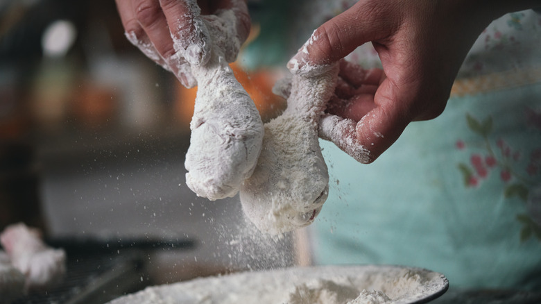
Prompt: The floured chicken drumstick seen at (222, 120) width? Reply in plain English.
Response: The floured chicken drumstick seen at (222, 120) is approximately 1.8in in width.

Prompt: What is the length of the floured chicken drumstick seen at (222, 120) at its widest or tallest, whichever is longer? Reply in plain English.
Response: The estimated length of the floured chicken drumstick seen at (222, 120) is 4.9in.

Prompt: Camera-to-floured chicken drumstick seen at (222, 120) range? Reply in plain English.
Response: The distance between the camera and the floured chicken drumstick seen at (222, 120) comes out to 16.1in.

